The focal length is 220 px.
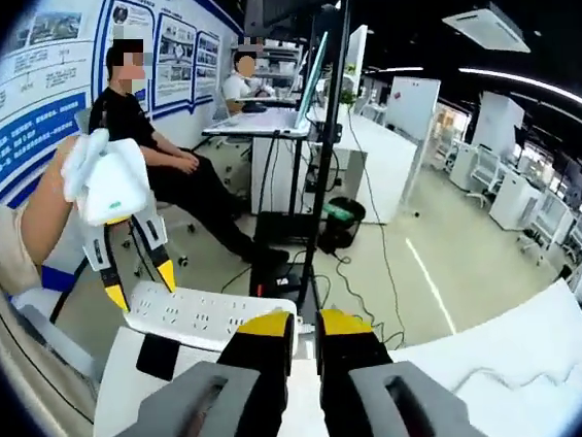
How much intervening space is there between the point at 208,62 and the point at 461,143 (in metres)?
4.534

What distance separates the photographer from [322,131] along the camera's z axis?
61.4cm

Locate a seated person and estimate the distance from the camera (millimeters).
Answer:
[161,164], 883 millimeters

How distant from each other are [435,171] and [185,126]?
175.71 inches

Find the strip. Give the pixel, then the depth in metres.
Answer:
(208,310), 0.234 metres

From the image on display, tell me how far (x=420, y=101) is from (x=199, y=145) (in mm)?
3204

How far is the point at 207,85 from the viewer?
2.929 m

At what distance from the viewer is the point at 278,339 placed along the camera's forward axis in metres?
0.078

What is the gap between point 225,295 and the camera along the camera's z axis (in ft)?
0.854

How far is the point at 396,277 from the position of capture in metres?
1.284

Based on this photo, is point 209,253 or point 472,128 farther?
point 472,128

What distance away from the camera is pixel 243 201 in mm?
1939

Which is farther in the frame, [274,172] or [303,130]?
[274,172]

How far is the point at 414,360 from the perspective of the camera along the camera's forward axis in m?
0.196

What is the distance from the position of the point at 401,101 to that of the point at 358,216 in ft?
5.045

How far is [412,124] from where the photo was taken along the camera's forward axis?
170.0 centimetres

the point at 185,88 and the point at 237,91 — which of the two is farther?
the point at 185,88

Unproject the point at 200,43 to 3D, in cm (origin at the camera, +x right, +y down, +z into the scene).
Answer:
(-137.6, -251.7, 218.3)

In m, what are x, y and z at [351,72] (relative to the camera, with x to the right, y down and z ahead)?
(0.766, -1.905, 2.285)
